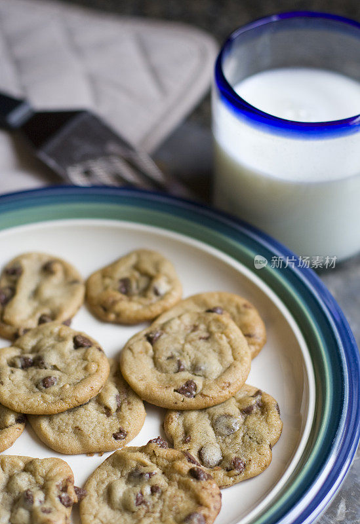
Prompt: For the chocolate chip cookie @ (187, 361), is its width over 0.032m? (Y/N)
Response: Y

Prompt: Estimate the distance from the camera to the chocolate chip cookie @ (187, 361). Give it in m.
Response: 0.420

